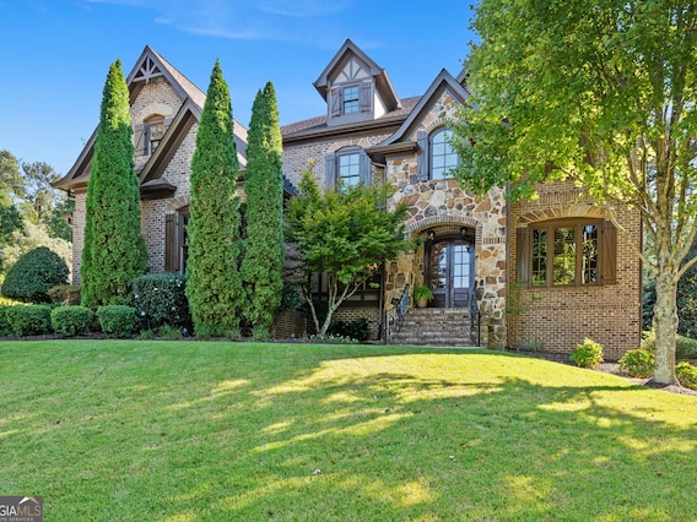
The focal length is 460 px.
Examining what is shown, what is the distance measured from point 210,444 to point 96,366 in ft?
12.7

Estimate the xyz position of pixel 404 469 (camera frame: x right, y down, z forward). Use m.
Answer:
(0.45, 1.68, 3.65)

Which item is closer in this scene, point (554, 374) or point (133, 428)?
point (133, 428)

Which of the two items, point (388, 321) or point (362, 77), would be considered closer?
point (388, 321)

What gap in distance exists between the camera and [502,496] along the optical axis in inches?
128

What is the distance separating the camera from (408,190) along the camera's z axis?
1333cm

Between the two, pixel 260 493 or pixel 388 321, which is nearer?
pixel 260 493

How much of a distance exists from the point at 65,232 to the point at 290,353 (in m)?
38.8

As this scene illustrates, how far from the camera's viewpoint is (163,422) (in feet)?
15.9

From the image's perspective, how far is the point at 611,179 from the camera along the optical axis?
8.33 m

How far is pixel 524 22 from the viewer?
22.7ft

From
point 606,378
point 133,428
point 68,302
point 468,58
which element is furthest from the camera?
point 68,302

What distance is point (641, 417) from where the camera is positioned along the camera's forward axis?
5306mm

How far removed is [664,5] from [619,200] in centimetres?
334

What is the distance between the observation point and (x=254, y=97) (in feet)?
39.6

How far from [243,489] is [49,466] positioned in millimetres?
1836

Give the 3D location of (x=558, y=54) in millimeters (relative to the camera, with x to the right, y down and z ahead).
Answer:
(3068, -3014, 6594)

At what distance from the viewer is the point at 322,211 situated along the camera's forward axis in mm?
11937

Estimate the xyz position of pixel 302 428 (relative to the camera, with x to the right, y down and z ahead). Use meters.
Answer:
(-0.46, 1.66, 4.55)

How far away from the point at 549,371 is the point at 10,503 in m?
7.22

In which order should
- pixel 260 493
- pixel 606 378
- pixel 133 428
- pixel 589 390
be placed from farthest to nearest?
pixel 606 378 → pixel 589 390 → pixel 133 428 → pixel 260 493

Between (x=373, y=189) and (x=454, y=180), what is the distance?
7.49ft

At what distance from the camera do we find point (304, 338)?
1149 centimetres
